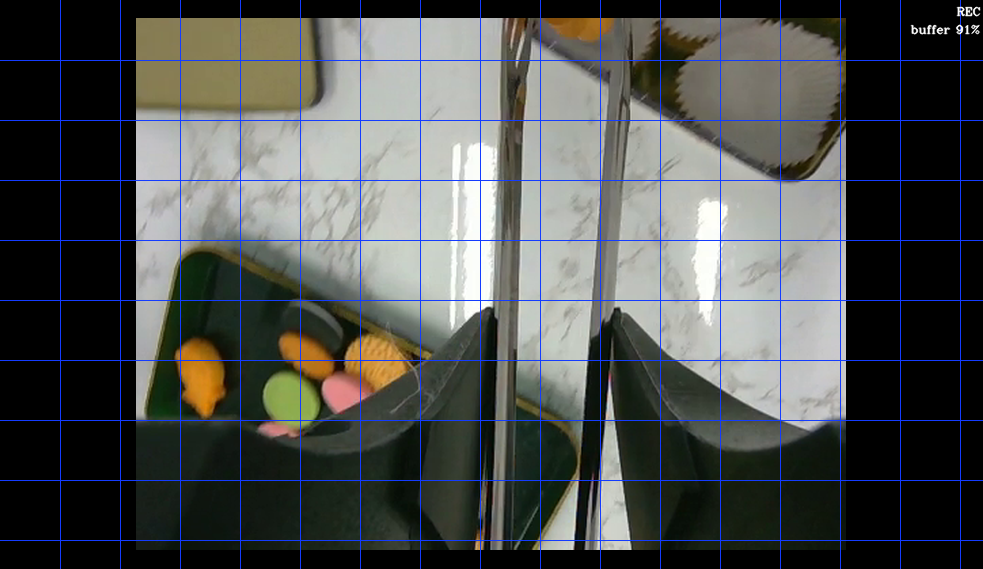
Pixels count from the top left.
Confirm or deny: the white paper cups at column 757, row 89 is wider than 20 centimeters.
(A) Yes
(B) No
(B) No
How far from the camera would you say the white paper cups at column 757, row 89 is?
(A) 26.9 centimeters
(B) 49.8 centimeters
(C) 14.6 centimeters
(A) 26.9 centimeters
